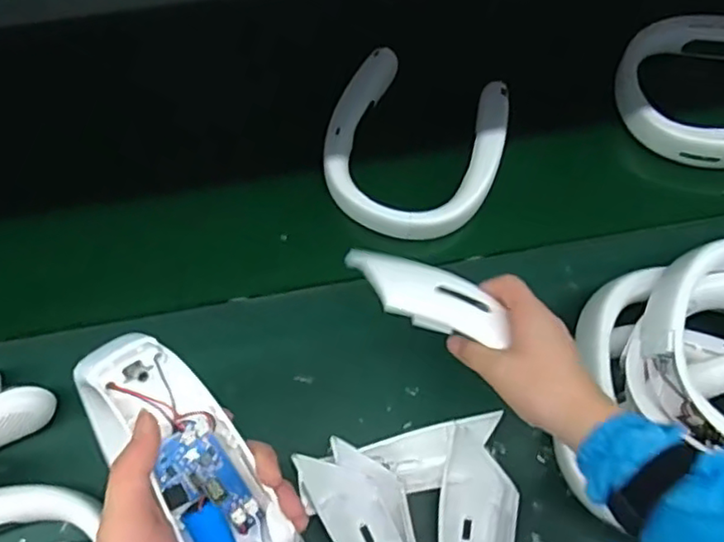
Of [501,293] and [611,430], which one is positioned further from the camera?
[501,293]

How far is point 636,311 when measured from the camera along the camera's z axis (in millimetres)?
556

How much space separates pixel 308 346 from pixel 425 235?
0.532ft

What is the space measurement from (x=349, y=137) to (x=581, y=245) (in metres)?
0.274

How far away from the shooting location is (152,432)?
0.973 feet

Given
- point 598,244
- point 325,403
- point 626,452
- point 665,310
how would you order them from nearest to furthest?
point 626,452 < point 665,310 < point 325,403 < point 598,244

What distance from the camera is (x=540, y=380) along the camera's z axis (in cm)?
42.7

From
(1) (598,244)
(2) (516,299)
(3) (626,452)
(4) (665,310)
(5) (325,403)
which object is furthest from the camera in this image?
(1) (598,244)

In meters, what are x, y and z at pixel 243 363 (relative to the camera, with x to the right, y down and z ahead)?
(-0.115, 0.090, 0.623)

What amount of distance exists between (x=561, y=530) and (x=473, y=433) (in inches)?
4.60

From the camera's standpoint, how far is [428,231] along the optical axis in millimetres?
649

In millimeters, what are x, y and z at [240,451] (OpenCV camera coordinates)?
(-62, 93, 328)

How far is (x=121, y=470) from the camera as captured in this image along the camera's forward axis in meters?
0.284

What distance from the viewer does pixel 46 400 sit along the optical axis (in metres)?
0.573

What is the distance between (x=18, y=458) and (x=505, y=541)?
43.4 cm

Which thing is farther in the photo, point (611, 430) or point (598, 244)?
point (598, 244)

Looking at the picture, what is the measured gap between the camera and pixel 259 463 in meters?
0.325

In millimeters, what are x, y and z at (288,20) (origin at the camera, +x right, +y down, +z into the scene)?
(-101, -342, 872)

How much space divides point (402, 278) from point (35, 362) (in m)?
0.368

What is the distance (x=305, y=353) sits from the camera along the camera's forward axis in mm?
624

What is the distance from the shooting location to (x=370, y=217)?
2.151 feet

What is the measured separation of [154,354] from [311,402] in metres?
0.275

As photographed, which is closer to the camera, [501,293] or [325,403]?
[501,293]
